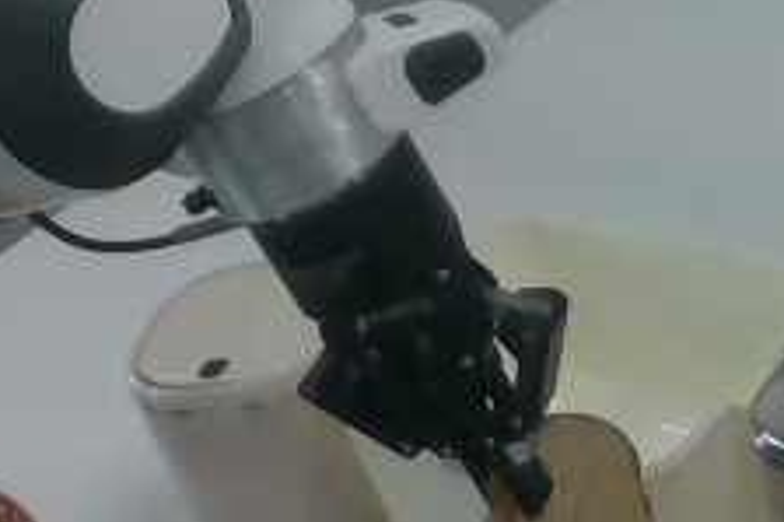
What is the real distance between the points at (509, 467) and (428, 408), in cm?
4.4
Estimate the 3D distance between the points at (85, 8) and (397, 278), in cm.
18.3
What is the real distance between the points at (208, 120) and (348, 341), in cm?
13.1
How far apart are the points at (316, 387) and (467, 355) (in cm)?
7.6
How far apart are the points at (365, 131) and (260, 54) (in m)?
0.052
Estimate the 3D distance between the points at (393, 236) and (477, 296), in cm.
4.6
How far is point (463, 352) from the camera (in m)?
0.873
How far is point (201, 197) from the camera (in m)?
0.831
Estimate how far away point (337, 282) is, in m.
0.836
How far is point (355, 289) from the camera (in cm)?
83.6
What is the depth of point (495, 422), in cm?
88.9
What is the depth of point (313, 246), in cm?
82.8
